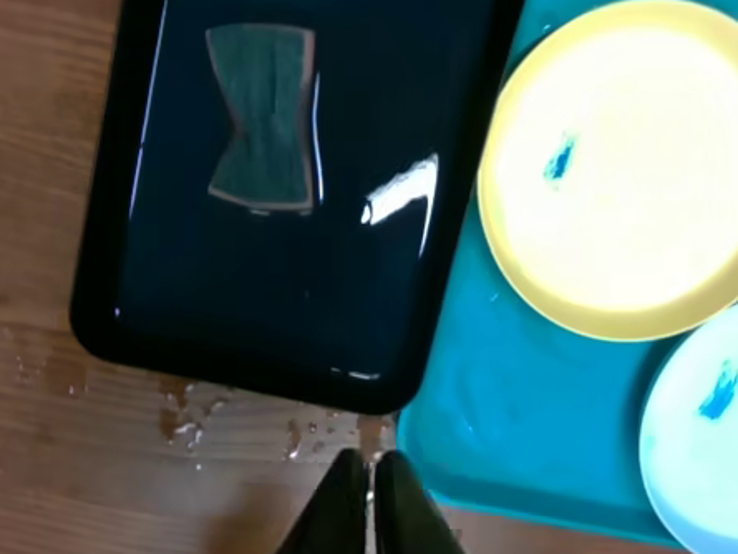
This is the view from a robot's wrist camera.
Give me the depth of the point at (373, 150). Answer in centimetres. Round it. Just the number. 31
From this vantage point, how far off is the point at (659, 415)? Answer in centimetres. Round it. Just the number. 33
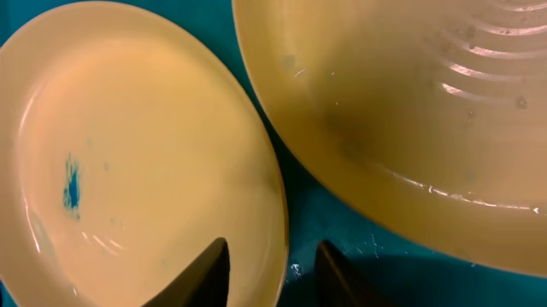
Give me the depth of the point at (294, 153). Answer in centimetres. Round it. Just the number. 10
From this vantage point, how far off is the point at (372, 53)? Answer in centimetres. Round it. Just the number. 11
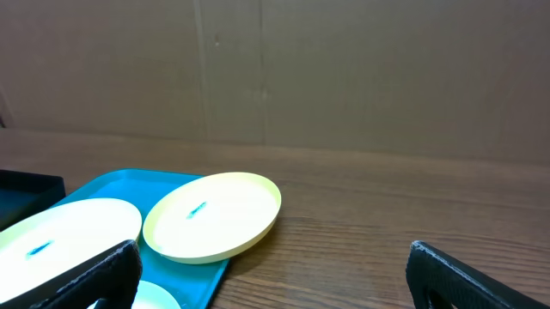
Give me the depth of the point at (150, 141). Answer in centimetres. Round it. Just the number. 69
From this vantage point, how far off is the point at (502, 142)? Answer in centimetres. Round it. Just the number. 53
